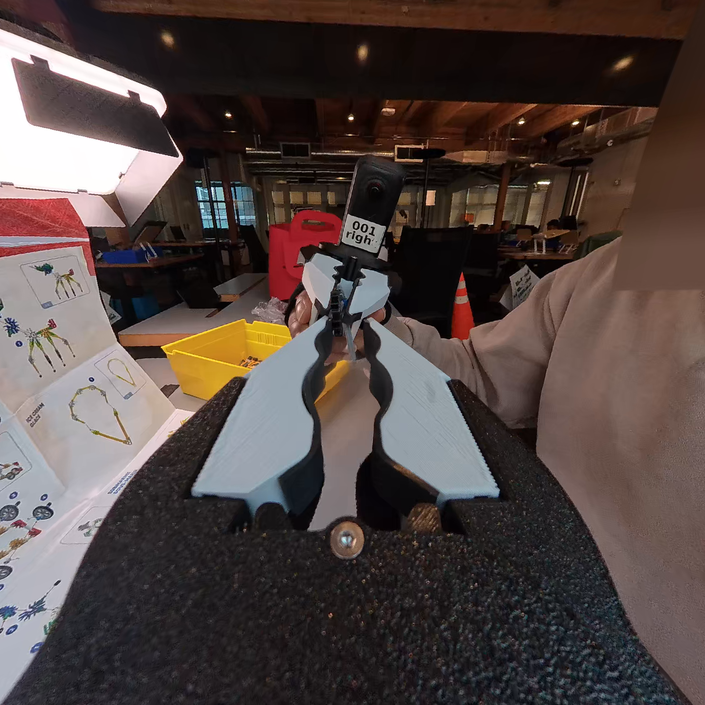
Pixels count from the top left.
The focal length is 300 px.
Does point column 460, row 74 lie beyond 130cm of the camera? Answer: Yes
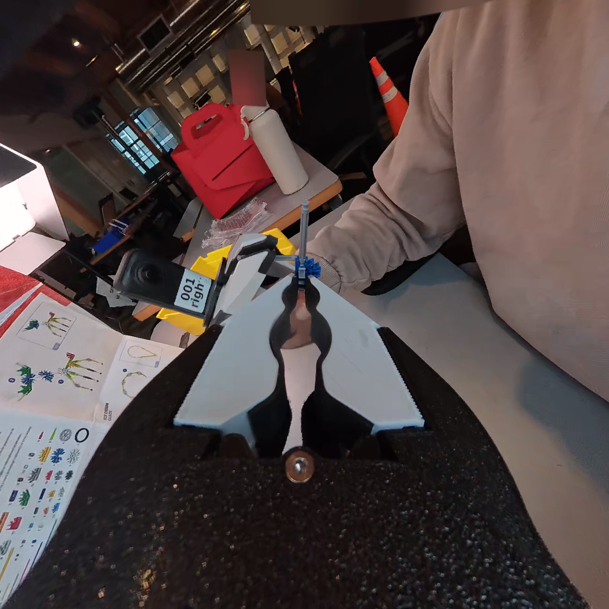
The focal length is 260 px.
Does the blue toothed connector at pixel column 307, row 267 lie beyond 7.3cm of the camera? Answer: Yes
